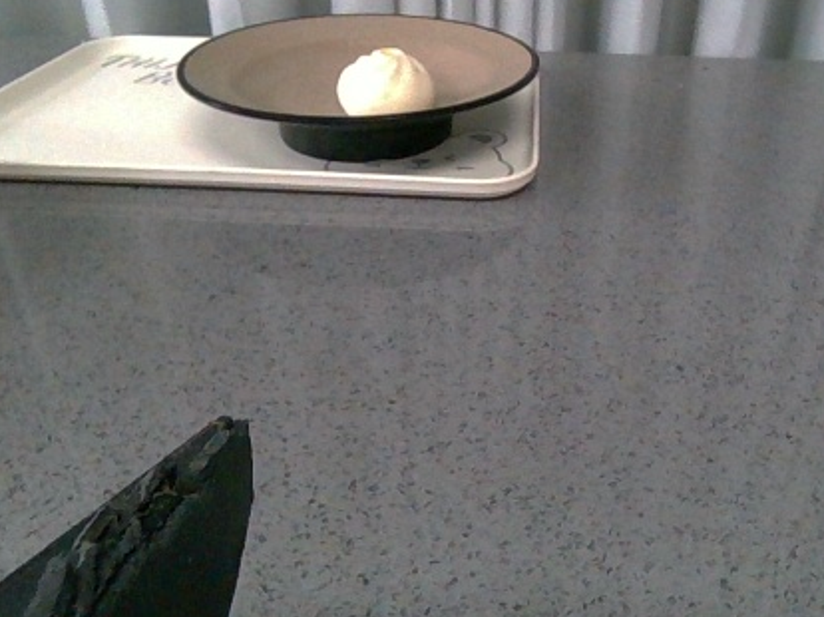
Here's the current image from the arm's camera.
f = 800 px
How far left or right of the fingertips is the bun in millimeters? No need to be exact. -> 74 millimetres to the left.
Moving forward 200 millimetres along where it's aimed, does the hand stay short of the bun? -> Yes.
